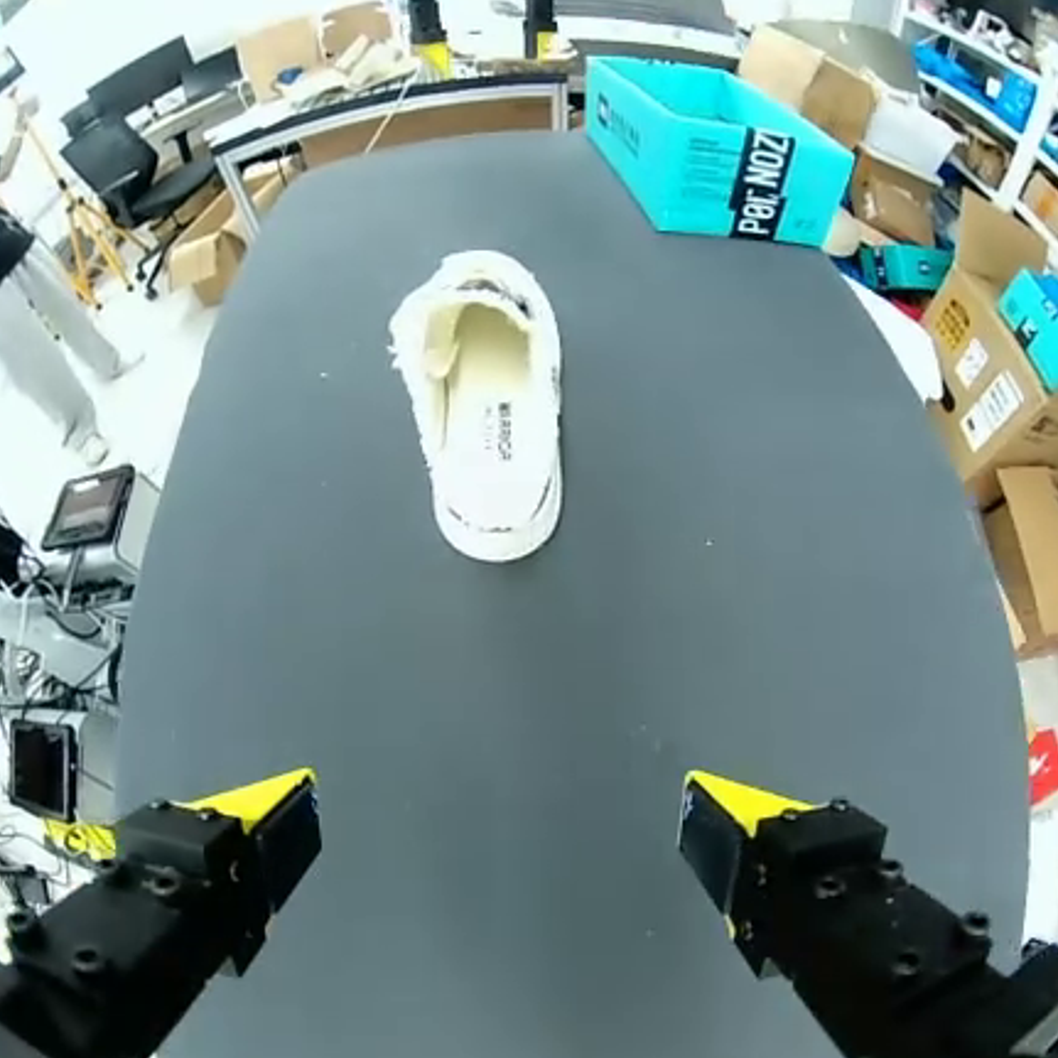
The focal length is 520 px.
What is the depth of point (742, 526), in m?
0.311
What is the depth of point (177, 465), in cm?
37.5
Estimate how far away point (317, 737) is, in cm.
28.4
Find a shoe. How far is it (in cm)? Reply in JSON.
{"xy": [489, 403], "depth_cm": 33.6}
